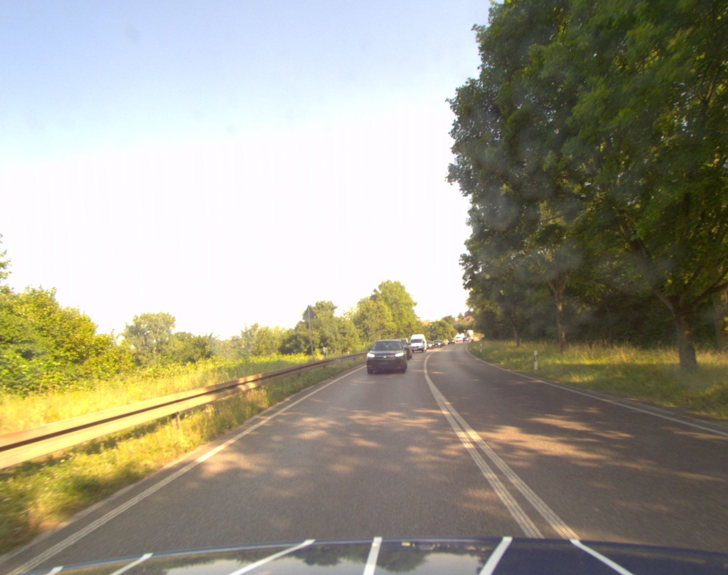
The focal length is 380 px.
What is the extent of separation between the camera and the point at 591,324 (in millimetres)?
39469

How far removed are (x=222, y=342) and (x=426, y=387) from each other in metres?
31.6

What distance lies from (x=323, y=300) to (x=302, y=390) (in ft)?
142

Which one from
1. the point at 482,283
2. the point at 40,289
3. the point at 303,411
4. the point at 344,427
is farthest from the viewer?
the point at 482,283

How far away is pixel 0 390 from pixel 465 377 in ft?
50.1

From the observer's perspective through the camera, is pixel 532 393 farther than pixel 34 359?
No

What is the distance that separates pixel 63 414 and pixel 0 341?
770cm

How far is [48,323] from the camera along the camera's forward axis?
14.0 meters

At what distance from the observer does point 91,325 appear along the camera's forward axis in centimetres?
1709

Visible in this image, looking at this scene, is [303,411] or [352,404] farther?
[352,404]

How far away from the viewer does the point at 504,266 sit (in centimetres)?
3355

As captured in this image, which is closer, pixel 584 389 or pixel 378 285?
pixel 584 389

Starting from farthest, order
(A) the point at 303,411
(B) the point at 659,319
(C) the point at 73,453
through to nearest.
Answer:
(B) the point at 659,319
(A) the point at 303,411
(C) the point at 73,453

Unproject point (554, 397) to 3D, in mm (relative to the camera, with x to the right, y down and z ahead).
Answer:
(5232, 2978, 9933)

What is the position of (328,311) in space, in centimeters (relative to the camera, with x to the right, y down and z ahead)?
(-471, 345, 5327)

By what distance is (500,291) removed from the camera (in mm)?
37362

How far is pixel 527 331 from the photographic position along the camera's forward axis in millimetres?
59838

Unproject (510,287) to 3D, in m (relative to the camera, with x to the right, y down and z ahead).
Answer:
(13.23, 0.12, 34.10)

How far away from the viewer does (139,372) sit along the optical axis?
50.8ft

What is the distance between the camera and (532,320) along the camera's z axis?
55215 mm

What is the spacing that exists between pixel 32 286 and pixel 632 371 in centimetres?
2181

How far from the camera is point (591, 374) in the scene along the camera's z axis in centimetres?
1379

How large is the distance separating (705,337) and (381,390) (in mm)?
25816
